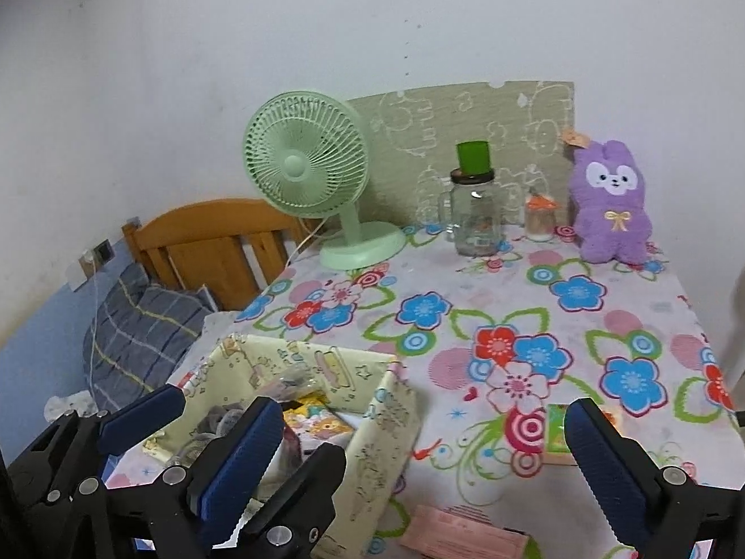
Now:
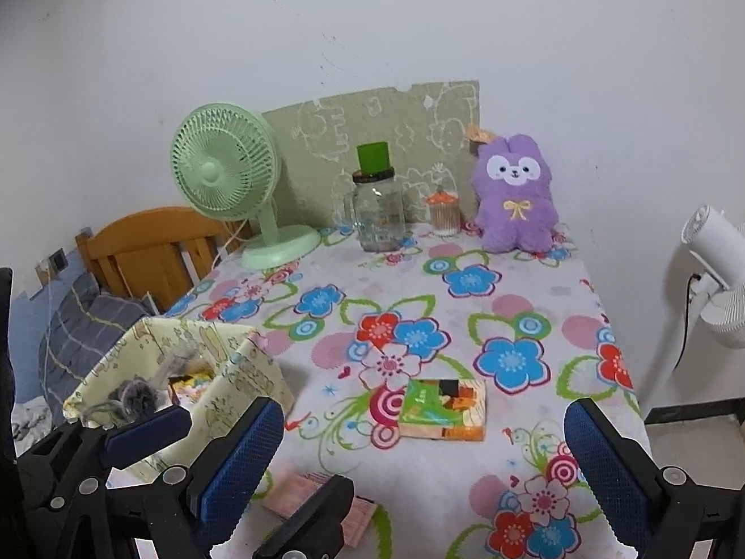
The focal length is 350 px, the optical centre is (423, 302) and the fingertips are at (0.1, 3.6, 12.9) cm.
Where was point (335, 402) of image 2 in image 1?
[466, 427]
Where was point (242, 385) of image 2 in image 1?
[387, 424]
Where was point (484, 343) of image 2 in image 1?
[605, 362]
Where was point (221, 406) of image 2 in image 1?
[370, 452]
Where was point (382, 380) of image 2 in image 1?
[512, 403]
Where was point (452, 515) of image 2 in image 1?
[597, 538]
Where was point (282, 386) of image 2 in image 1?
[415, 414]
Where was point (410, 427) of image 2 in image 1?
[556, 455]
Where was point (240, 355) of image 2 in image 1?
[385, 391]
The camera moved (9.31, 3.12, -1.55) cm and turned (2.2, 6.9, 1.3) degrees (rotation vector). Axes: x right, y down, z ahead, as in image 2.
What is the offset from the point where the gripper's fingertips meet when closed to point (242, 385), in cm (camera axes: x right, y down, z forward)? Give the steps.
In image 1: (387, 424)
Lens distortion: too large to triangulate
Depth ≈ 25.1 cm
Right of the camera ≈ -14.6 cm
Down from the camera ≈ 6.7 cm
From the fingertips = (right, down, depth) - fingertips = (-14.6, 6.7, 25.1) - (0.1, 3.6, 12.9) = (-14.7, 3.1, 12.2) cm
Would the fingertips close on that exact spot? no
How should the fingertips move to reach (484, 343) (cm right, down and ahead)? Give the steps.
In image 1: (605, 362)
Lens distortion: too large to triangulate
Depth ≈ 38.2 cm
Right of the camera ≈ 6.8 cm
Down from the camera ≈ 4.4 cm
From the fingertips = (right, down, depth) - fingertips = (6.8, 4.4, 38.2) - (0.1, 3.6, 12.9) = (6.7, 0.8, 25.3) cm
Would the fingertips close on that exact spot? no
